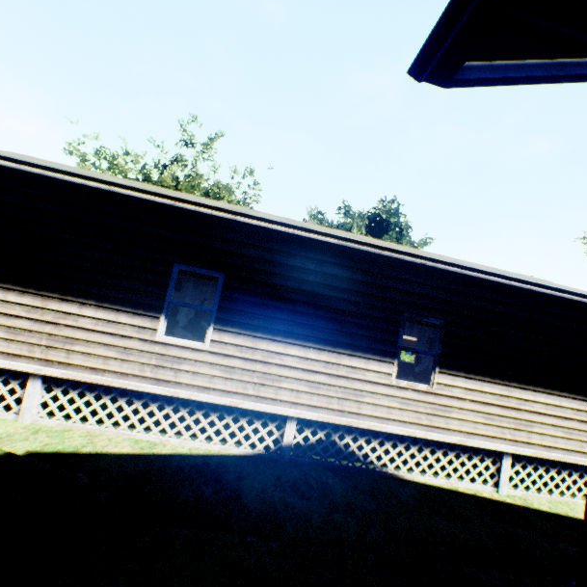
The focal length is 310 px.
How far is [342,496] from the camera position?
5.35m

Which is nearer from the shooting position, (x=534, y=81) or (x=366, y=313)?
(x=534, y=81)

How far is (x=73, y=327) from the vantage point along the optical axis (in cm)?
606

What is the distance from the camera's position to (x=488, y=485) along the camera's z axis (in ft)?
22.4

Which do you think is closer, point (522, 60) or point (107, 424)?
point (522, 60)

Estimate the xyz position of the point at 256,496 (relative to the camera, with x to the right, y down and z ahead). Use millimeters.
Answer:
(-579, 3236, 4855)

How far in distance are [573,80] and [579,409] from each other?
781cm

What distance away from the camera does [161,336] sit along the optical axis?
6.26 meters

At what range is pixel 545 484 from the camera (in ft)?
25.3

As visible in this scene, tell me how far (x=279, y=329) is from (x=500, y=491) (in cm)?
618

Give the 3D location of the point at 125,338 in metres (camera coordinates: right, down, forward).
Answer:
(-3.32, 0.90, 6.15)

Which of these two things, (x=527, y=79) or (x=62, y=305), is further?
(x=62, y=305)

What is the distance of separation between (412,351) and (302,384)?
8.44 ft

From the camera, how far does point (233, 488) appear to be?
4.97m

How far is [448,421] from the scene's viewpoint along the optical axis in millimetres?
6761

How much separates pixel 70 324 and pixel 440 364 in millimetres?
7725

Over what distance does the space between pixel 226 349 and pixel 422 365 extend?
14176mm

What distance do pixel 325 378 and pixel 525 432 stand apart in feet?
16.0

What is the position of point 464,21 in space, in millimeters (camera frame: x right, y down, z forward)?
(1076, -1711, 1960)

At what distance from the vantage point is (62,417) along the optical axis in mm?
5993

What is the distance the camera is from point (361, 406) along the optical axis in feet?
21.5
